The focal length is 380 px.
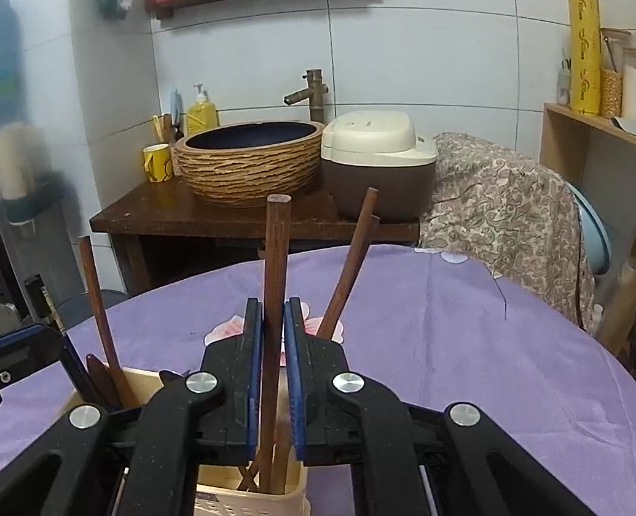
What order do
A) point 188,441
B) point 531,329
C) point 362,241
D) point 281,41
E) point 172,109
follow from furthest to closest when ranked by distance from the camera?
point 172,109
point 281,41
point 531,329
point 362,241
point 188,441

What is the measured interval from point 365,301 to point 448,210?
1.166 feet

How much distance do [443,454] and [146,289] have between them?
0.991 m

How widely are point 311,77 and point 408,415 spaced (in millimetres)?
1029

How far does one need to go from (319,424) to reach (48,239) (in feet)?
3.513

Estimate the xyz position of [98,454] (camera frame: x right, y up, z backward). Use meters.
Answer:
(-0.041, -0.041, -0.058)

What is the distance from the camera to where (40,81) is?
707 millimetres

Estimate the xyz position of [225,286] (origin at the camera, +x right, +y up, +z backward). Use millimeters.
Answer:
(-134, -43, -537)

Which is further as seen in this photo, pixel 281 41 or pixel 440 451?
pixel 281 41

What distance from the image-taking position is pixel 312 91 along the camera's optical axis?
3.185 feet

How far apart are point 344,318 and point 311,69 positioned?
2.513 feet

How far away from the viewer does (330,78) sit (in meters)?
1.036

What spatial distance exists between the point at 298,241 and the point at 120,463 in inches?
28.87

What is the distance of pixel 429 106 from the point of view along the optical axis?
1.044 metres

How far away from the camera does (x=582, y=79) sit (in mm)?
753

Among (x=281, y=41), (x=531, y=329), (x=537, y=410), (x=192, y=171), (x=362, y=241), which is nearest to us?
(x=362, y=241)

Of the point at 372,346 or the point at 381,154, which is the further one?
the point at 381,154

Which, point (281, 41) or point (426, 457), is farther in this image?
point (281, 41)

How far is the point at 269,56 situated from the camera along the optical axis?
101.5cm

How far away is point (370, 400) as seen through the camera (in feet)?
0.257

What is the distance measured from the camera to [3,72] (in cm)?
61.4

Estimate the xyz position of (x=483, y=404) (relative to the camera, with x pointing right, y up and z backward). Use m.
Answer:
(0.172, -0.152, -0.342)

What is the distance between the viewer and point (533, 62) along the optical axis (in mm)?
926
